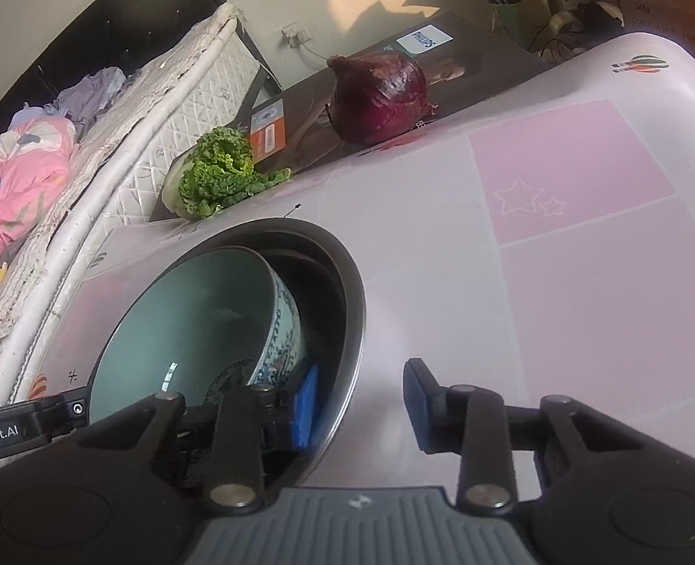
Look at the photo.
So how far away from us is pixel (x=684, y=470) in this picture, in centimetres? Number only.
5
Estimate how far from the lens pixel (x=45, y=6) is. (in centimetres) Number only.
129
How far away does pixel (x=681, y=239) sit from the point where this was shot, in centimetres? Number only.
15
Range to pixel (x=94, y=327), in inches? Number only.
14
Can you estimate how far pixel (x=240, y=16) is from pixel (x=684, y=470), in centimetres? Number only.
176
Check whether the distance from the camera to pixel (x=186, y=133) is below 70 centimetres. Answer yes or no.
No.
